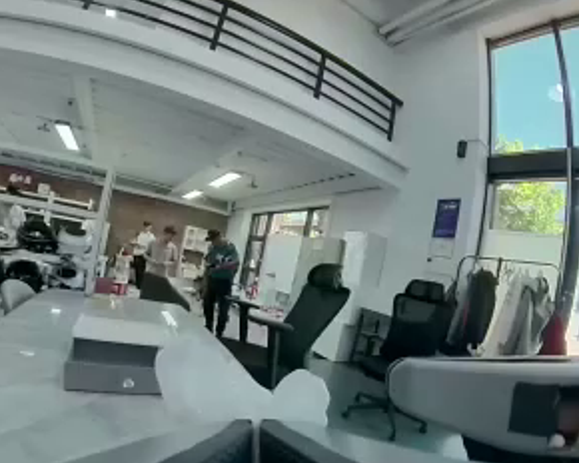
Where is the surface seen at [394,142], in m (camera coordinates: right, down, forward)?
(1.469, -1.257, 4.177)

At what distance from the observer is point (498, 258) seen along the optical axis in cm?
270.0

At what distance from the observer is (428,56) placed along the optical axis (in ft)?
12.97

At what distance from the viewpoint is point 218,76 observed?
2.65 meters

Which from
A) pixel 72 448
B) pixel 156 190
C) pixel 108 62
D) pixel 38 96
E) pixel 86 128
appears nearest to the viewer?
pixel 72 448

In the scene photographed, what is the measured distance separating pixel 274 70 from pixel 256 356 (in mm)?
2951

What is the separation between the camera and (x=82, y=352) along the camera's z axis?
51.9 cm

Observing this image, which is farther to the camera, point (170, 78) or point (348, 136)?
point (348, 136)

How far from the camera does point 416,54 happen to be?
4.14m

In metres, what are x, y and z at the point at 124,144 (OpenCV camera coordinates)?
(-2.632, -1.491, 4.456)

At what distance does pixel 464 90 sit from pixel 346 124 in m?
1.61

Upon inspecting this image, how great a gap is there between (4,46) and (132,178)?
3.89 m

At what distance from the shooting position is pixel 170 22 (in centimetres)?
260.3

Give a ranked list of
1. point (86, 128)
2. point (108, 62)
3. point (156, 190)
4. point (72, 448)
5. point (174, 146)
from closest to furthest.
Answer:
1. point (72, 448)
2. point (108, 62)
3. point (86, 128)
4. point (174, 146)
5. point (156, 190)

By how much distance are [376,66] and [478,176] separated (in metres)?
2.12

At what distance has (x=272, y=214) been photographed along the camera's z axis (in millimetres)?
6091

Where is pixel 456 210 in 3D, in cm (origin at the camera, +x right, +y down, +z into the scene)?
(186.1, -26.7, 323.7)

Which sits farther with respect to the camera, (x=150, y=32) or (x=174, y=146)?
(x=174, y=146)

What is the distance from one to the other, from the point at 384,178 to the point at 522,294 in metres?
2.09

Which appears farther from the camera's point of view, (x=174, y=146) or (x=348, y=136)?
(x=174, y=146)

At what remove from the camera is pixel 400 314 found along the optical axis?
2479mm

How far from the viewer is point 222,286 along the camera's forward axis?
4336mm

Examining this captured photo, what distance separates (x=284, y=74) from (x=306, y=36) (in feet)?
2.40
